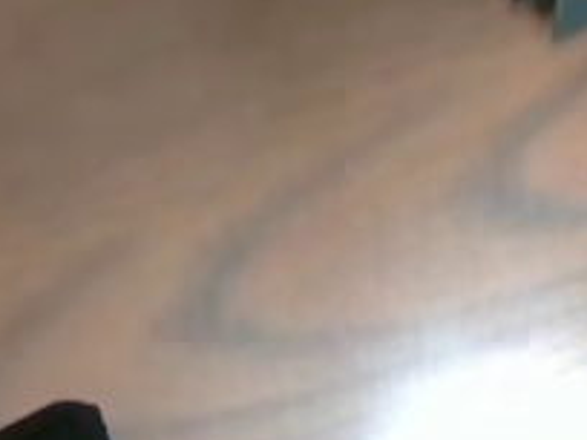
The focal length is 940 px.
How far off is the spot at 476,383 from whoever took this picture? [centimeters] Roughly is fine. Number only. 34
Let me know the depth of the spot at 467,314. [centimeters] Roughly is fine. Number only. 34
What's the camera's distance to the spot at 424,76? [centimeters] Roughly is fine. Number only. 34
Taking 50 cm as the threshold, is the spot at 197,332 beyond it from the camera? No.
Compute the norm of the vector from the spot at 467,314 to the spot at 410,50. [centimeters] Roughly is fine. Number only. 10
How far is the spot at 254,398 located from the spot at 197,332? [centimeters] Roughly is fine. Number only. 3
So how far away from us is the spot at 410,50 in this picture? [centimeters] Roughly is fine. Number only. 34
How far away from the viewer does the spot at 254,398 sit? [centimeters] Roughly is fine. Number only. 35
